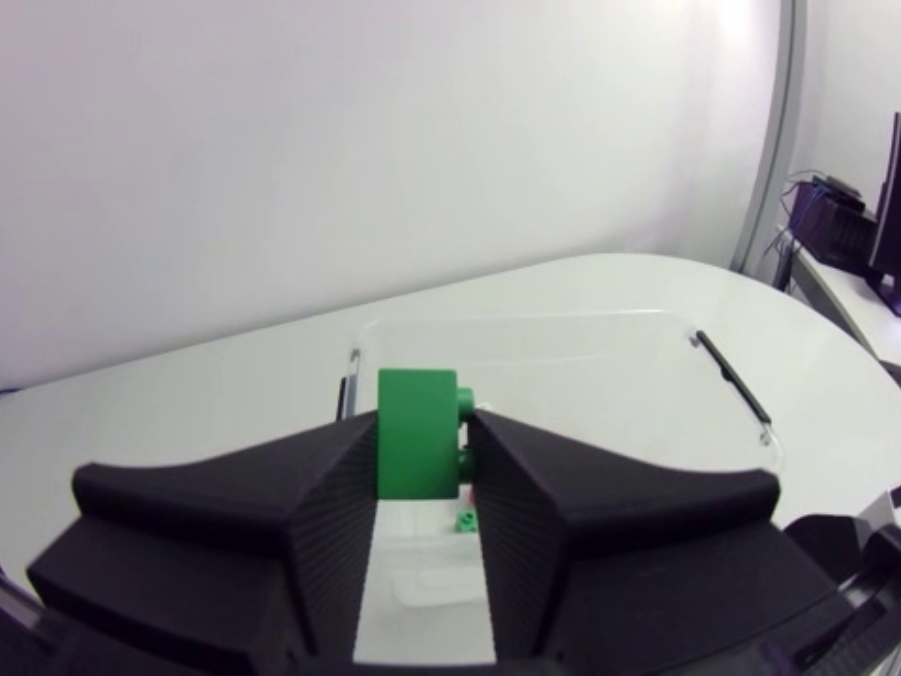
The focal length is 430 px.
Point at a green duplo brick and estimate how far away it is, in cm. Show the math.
Location: (413, 432)
Edges: (424, 368), (424, 500)
Span in the image = 500 - 368 = 132 px
True span ≈ 3.2 cm
Distance from the camera = focal length · true span / span in the image = 430 · 3.2 / 132 = 10.4 cm
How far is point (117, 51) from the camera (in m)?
0.33
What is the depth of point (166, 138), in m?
0.42
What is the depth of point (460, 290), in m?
0.70
